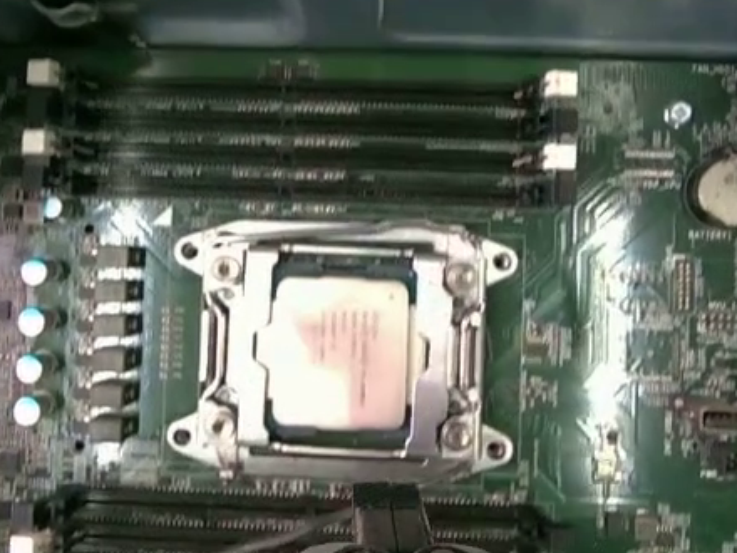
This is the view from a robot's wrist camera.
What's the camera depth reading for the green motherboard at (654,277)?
About 201 millimeters from the camera.
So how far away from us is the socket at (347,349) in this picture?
That's 193 millimeters.
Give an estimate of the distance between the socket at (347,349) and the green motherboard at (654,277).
That's roughly 94 millimeters.
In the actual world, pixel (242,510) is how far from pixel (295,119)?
118 millimeters or so.
